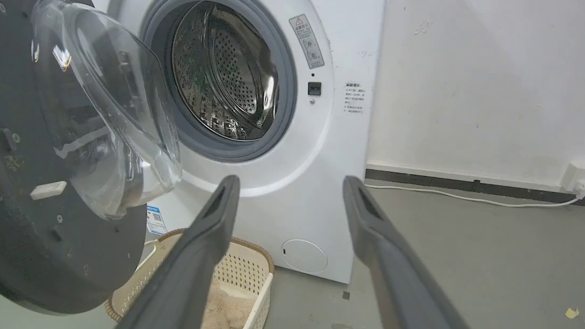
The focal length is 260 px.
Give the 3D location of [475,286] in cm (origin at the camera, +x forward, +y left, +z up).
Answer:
(63.5, -44.9, -30.0)

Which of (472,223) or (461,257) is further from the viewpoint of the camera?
(472,223)

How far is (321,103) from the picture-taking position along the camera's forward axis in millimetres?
445

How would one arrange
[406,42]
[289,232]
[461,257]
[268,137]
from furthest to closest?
[406,42] → [461,257] → [289,232] → [268,137]

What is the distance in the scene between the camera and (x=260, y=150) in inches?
20.91

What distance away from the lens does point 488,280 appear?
25.45 inches

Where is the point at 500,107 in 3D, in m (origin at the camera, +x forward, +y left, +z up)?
(0.815, -0.649, 0.177)

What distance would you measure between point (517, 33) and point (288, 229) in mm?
823

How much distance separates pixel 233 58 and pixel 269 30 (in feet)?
1.403

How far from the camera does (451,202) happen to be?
3.031 ft

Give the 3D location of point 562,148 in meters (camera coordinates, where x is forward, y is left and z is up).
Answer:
(0.820, -0.862, 0.050)

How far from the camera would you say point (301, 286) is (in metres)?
0.650

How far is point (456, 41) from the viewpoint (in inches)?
30.22

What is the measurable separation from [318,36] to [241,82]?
1.675 feet

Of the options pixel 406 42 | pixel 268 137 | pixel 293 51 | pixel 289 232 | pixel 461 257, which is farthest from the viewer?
pixel 406 42

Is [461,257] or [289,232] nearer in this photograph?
[289,232]

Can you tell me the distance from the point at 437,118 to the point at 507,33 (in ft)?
0.943

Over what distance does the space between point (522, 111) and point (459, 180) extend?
28.6cm

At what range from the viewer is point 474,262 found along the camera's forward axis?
2.290 feet

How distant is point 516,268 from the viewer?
673mm

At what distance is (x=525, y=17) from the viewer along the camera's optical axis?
695 millimetres

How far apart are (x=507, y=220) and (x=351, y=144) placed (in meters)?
0.735

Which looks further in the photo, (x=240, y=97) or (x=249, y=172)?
(x=240, y=97)
